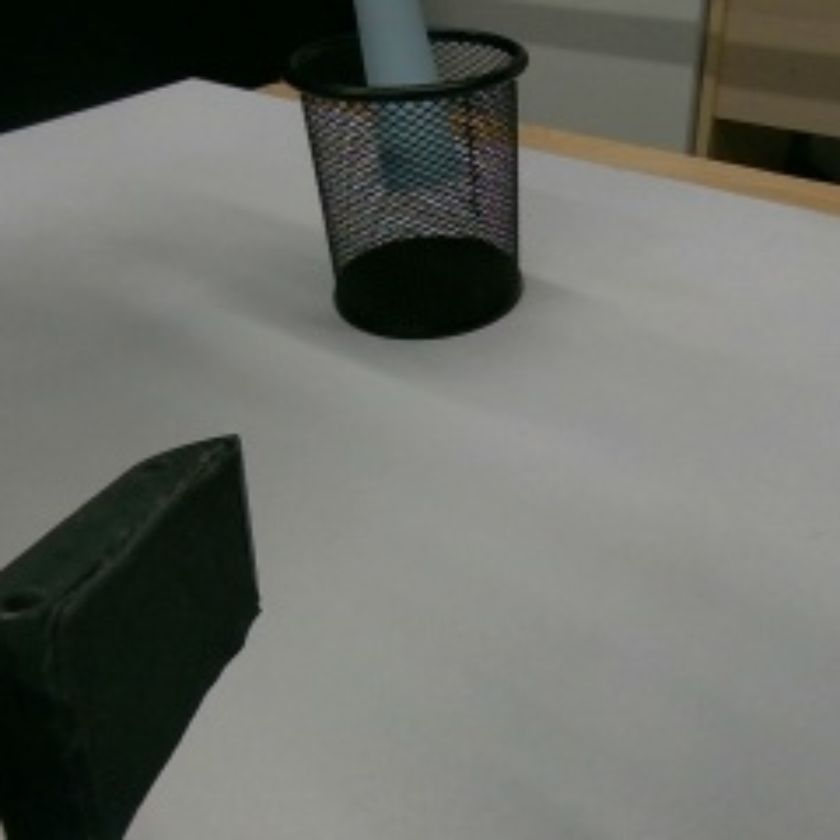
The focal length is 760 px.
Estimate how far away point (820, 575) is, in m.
0.210
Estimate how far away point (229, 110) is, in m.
0.572
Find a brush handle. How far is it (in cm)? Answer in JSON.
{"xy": [397, 54], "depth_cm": 26.5}
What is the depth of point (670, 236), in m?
0.382
